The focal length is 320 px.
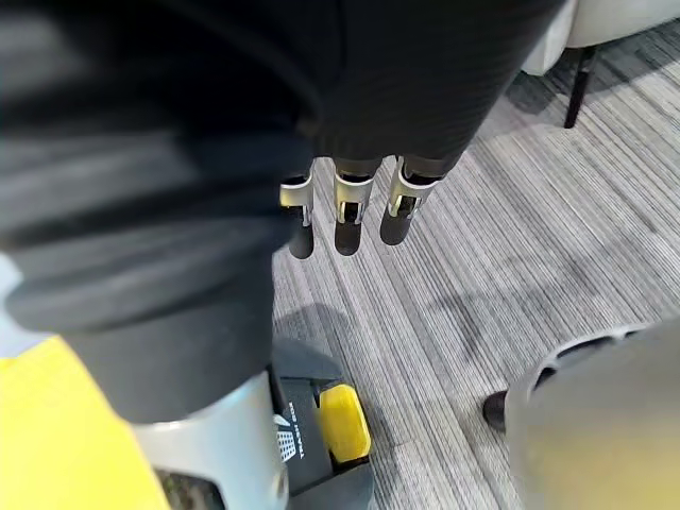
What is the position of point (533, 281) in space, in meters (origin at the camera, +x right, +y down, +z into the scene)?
(0.338, 0.021, 0.535)

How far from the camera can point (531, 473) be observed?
0.14 meters

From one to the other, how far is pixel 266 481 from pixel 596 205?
66.6cm

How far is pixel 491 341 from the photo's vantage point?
0.53 m

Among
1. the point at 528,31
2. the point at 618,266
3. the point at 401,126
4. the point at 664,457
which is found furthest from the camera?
the point at 618,266

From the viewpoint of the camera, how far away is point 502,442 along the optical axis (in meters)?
0.49

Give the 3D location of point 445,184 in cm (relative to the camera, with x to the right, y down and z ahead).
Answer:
(23.1, -16.9, 64.6)

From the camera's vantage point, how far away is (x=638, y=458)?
0.370ft

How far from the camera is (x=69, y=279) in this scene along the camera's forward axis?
43 millimetres

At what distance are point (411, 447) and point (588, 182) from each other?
1.774 feet

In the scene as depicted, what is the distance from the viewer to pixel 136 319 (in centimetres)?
4.7

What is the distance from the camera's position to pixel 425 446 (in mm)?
529

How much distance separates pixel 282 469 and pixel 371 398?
55.6cm

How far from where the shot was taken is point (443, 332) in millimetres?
568

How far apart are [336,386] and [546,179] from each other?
0.53 m

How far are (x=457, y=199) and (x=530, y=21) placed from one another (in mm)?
625

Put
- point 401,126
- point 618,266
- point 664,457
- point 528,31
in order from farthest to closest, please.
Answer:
1. point 618,266
2. point 664,457
3. point 401,126
4. point 528,31

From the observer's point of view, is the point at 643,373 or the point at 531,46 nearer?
the point at 531,46

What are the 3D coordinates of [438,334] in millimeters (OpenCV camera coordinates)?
(191, 117, 571)

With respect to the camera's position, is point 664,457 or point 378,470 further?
point 378,470

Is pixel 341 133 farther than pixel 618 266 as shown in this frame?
No

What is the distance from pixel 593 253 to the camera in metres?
0.51

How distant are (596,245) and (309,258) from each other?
0.52m
